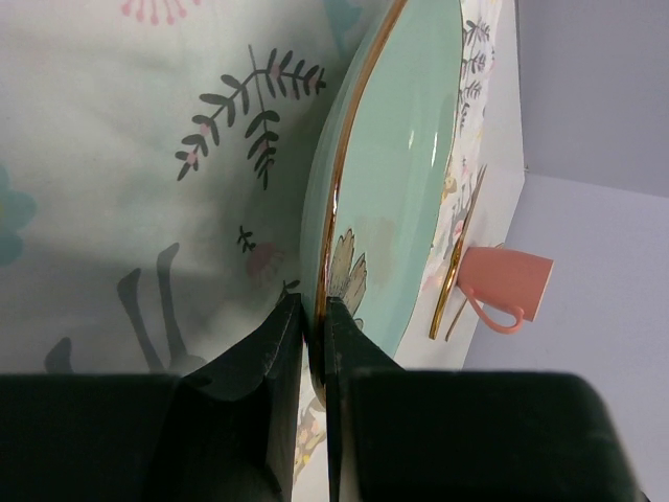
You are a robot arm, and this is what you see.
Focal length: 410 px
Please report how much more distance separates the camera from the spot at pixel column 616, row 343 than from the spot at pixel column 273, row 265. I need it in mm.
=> approx. 613 mm
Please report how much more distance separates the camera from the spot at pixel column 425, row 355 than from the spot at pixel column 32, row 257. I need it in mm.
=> approx. 423 mm
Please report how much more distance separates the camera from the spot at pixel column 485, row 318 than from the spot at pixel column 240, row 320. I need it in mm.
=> approx. 340 mm
